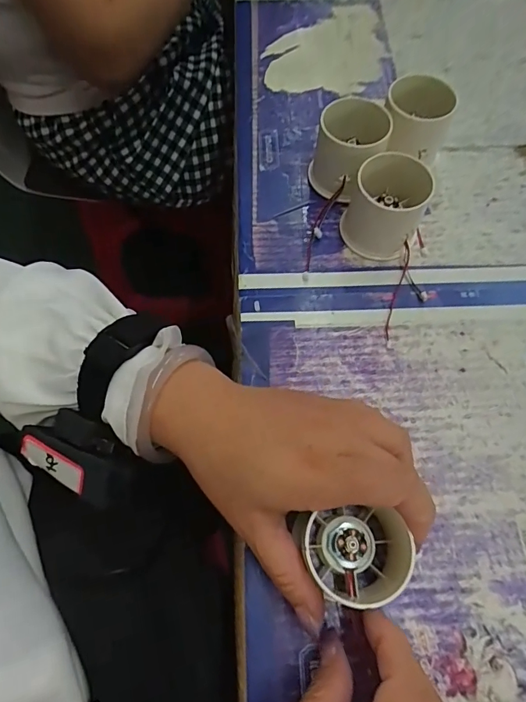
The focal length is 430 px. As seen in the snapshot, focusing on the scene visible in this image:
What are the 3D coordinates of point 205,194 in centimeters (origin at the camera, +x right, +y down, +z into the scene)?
(-8.0, -21.7, 59.8)

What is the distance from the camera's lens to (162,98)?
514mm

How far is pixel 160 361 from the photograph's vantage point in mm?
231

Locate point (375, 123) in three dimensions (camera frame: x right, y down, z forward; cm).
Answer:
(8.0, -16.3, 30.7)

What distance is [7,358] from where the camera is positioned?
0.800ft

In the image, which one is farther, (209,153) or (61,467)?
(209,153)

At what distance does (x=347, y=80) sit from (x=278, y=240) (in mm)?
191

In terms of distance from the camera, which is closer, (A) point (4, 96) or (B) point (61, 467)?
(B) point (61, 467)

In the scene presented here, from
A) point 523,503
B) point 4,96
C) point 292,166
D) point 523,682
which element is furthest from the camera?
point 4,96

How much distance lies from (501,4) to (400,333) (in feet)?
1.325

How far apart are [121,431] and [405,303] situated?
8.06 inches

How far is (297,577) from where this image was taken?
208 mm

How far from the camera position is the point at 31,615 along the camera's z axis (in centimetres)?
19.6

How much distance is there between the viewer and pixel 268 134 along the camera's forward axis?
0.365 m

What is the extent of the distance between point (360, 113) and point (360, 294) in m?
0.129

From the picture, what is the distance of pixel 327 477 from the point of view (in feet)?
0.640

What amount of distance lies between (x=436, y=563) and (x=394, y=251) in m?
0.204

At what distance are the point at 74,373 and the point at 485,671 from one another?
0.269 m

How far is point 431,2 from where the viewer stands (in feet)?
1.442

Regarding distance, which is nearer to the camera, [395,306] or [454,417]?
[454,417]

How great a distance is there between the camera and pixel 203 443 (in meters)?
0.221

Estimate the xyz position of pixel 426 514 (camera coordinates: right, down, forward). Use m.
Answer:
(0.075, 0.075, 0.197)

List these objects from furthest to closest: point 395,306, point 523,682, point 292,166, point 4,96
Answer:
point 4,96, point 292,166, point 395,306, point 523,682
